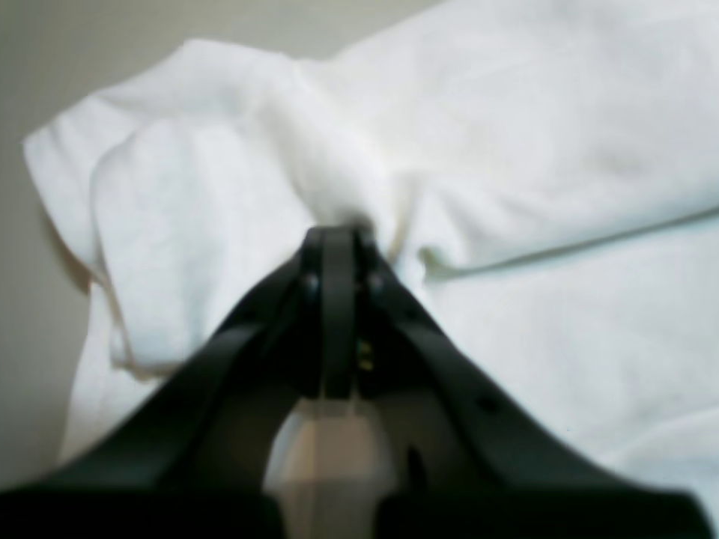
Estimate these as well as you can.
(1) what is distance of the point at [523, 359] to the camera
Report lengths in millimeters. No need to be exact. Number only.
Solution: 110
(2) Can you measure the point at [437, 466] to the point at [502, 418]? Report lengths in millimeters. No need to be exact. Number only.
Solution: 15
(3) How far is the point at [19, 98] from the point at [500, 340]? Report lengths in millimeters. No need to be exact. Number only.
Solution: 241
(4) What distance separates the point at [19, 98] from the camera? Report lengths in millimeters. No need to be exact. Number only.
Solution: 188
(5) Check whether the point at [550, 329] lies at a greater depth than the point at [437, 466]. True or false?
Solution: true
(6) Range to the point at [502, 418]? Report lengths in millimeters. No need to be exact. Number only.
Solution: 63
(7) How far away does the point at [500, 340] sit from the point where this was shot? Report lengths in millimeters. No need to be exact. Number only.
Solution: 113
